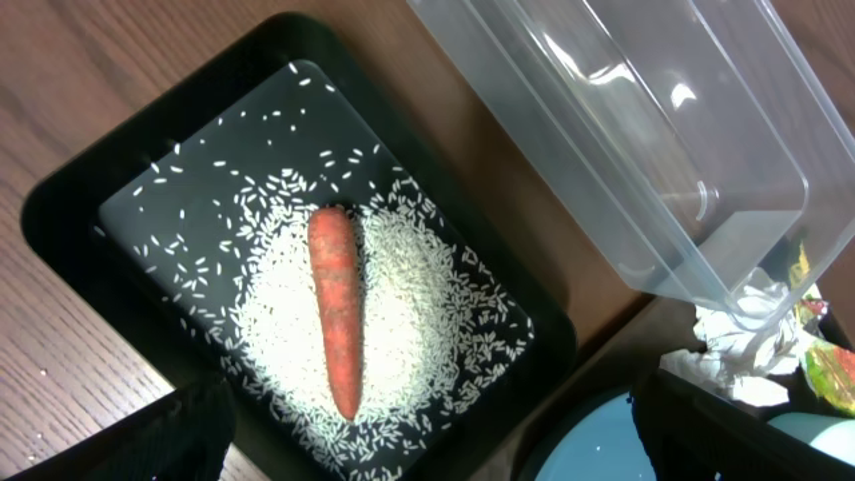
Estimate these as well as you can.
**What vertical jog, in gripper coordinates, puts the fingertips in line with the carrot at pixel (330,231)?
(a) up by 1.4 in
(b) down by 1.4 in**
(b) down by 1.4 in

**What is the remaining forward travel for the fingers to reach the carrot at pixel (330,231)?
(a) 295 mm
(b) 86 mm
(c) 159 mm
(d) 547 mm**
(c) 159 mm

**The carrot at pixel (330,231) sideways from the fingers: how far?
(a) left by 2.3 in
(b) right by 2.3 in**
(a) left by 2.3 in

